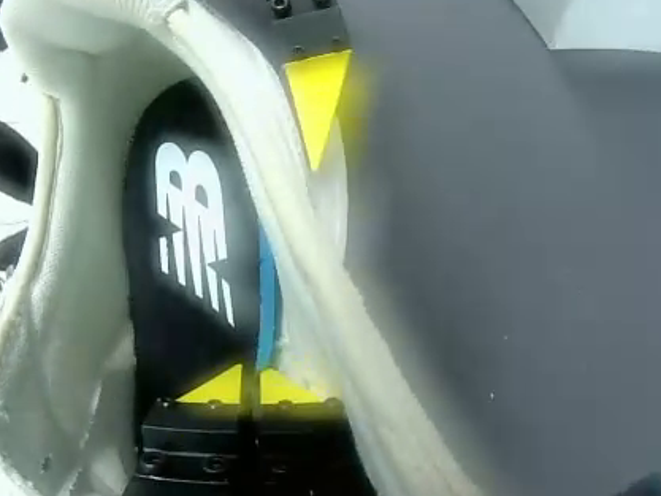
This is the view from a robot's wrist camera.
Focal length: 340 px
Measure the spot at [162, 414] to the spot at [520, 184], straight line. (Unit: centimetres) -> 15.3 centimeters
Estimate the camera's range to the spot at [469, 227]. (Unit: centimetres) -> 12.8 centimeters
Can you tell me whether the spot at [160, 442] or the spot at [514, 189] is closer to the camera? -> the spot at [160, 442]
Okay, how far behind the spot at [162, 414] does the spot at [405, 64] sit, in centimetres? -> 7.0 centimeters
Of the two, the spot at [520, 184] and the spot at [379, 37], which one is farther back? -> the spot at [379, 37]
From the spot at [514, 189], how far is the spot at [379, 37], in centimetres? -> 9.7 centimeters
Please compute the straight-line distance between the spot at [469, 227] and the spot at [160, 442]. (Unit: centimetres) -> 12.8 centimeters
